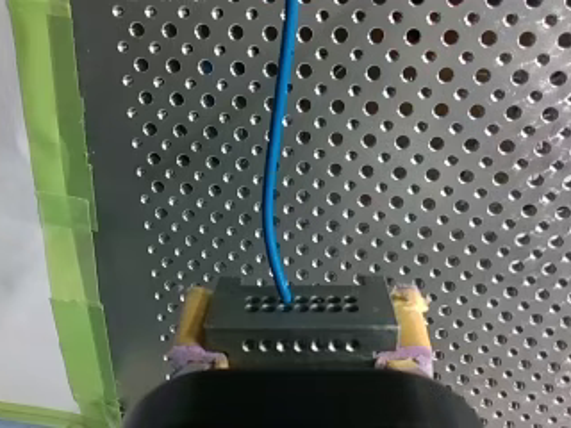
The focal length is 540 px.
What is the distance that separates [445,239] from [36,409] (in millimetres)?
396

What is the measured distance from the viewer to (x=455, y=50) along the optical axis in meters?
0.296

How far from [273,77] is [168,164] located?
92 mm

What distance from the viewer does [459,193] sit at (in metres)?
0.330

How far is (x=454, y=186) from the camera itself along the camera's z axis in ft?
1.081

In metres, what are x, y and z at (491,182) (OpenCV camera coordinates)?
(0.125, -0.019, 0.324)

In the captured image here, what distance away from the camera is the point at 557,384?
380 mm

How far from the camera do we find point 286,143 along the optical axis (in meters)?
0.334

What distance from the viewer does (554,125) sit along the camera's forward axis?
30.4 centimetres

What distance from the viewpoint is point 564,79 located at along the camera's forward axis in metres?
0.294

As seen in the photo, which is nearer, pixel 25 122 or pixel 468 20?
pixel 468 20

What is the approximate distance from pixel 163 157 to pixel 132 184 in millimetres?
32

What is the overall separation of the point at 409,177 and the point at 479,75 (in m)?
0.070

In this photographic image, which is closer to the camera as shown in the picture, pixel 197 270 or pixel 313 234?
pixel 313 234

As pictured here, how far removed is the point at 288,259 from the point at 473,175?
0.135 metres

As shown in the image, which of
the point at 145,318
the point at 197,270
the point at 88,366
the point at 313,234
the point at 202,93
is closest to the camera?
the point at 202,93

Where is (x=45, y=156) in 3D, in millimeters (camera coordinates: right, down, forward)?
(-162, -39, 369)

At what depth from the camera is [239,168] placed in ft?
1.145

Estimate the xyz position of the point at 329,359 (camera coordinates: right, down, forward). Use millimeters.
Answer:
(9, 30, 108)

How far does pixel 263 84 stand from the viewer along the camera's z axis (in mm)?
321

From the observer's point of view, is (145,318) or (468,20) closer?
(468,20)

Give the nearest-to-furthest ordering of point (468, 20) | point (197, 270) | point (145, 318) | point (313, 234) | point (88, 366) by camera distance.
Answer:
point (468, 20) → point (313, 234) → point (197, 270) → point (145, 318) → point (88, 366)

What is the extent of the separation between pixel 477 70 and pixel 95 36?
0.731ft
